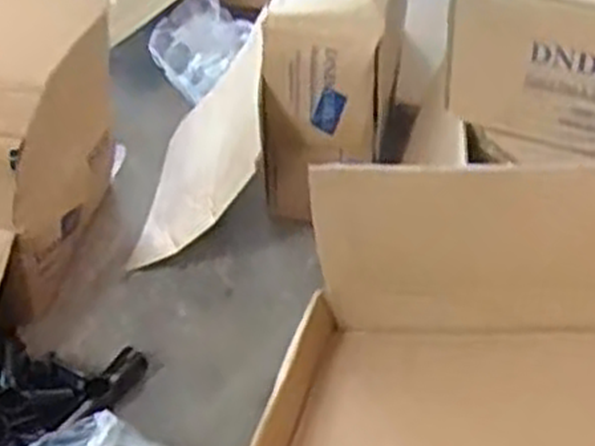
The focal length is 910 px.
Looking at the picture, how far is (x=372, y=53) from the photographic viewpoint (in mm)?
1024

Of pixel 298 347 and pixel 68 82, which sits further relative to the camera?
pixel 68 82

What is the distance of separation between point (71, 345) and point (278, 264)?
0.861ft

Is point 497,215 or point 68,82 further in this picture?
point 68,82

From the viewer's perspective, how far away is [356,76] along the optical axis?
103.9 centimetres

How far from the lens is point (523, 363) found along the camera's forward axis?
0.868 metres

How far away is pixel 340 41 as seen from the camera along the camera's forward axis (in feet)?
3.387

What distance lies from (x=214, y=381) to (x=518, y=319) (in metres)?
0.338

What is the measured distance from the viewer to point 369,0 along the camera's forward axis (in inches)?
40.45

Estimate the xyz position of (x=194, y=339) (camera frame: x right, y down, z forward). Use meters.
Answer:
(-0.118, 0.133, 1.031)

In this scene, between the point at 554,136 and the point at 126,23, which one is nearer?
the point at 554,136

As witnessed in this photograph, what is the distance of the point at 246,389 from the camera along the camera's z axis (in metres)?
0.991

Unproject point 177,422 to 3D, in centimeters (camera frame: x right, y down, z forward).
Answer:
(-12.9, 21.4, 95.6)

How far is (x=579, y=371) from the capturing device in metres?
0.847

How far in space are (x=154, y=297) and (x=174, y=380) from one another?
128 mm

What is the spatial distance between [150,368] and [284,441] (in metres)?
0.226

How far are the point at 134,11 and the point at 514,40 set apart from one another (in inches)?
30.75

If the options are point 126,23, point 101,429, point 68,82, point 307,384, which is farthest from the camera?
point 126,23

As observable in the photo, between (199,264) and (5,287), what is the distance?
239mm

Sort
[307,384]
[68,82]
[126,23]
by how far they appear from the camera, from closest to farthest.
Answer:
[307,384] < [68,82] < [126,23]

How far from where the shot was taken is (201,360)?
1.009 metres

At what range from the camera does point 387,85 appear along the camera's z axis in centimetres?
110.9

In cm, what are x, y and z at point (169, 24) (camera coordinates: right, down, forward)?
(-19.9, -30.5, 143.9)
